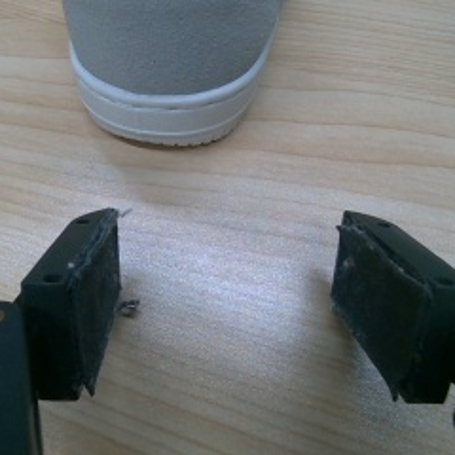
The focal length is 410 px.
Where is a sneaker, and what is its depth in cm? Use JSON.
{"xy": [169, 55], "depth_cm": 10.0}
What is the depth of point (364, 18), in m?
0.164
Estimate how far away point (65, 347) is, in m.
0.062
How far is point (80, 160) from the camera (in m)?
0.128
